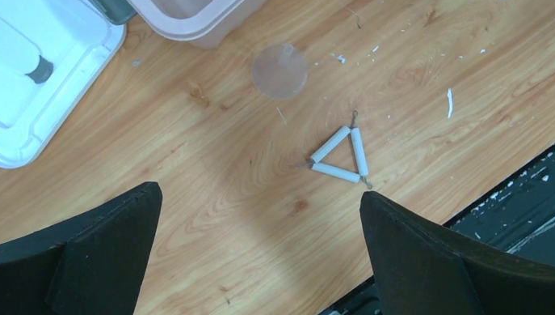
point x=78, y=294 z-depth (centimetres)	8.3
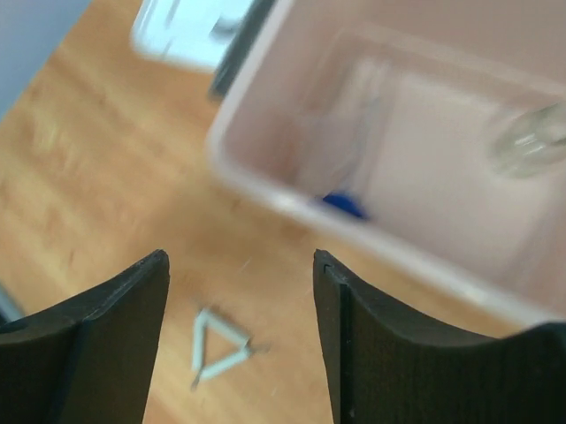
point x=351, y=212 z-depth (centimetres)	34.3
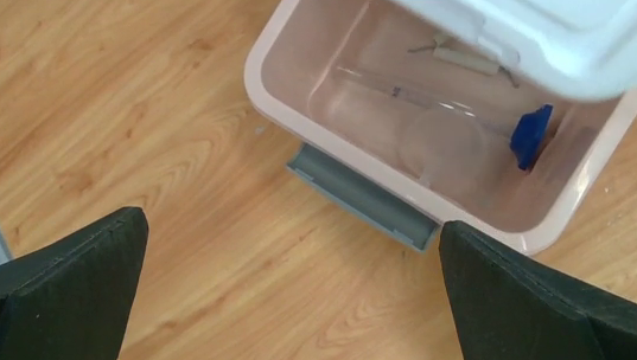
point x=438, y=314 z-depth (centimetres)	43.0
